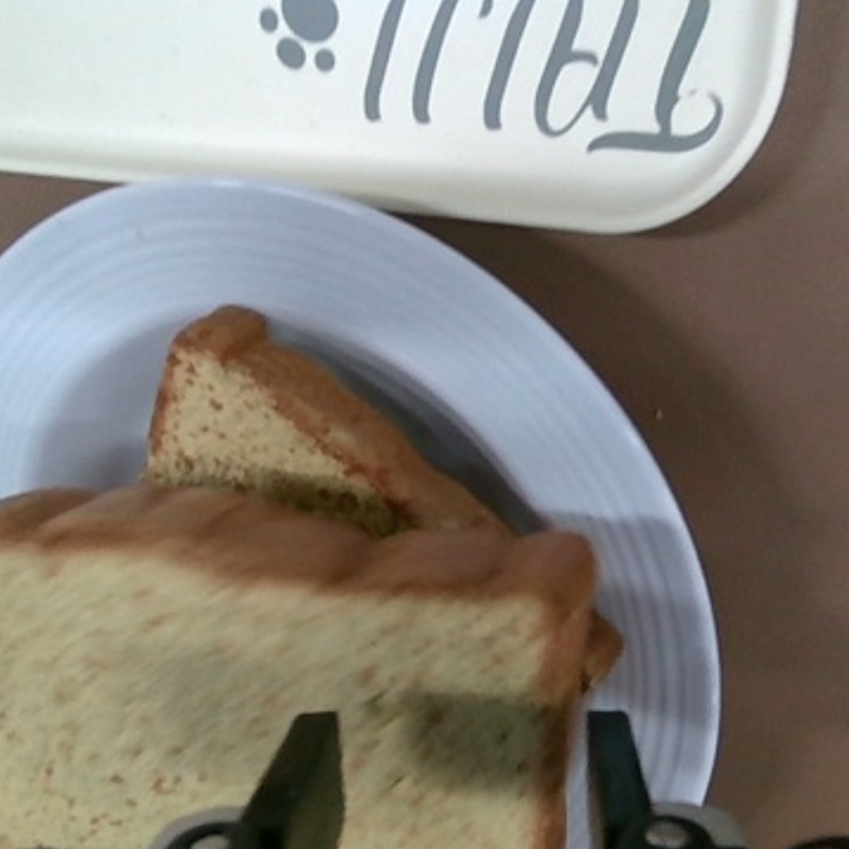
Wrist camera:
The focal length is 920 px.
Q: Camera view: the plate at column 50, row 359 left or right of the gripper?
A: Left
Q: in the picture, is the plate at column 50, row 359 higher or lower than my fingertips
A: Higher
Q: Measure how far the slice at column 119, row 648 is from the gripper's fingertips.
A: Approximately 7.1 cm
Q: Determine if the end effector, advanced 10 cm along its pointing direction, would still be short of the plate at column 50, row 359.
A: Nope
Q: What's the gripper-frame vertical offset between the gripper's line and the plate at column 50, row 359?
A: Up 6.7 cm
